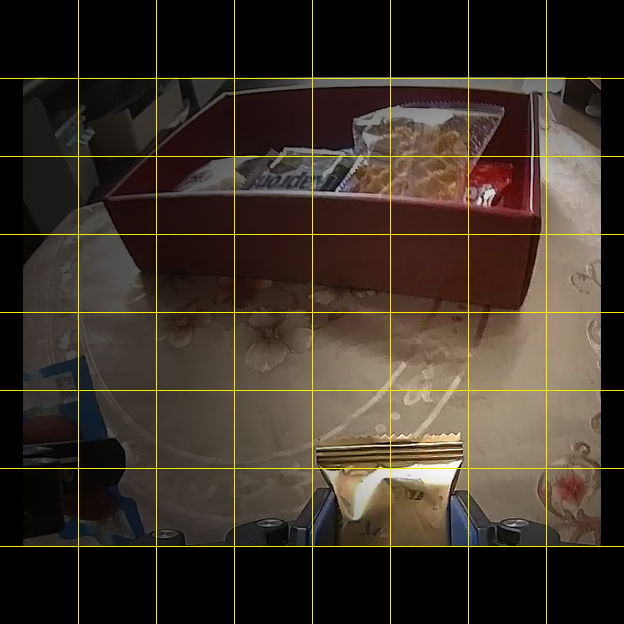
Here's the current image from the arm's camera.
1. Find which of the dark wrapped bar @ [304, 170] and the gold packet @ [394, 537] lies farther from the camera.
The dark wrapped bar
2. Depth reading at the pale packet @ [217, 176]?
0.333 metres
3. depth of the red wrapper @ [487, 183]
0.297 metres
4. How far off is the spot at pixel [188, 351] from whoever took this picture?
0.290 metres
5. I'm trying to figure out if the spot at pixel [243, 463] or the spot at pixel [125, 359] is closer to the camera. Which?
The spot at pixel [243, 463]
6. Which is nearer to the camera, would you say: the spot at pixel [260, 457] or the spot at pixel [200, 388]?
The spot at pixel [260, 457]
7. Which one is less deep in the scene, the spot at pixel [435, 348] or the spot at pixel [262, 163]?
The spot at pixel [435, 348]
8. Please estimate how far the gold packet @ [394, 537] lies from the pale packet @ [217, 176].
0.281 metres
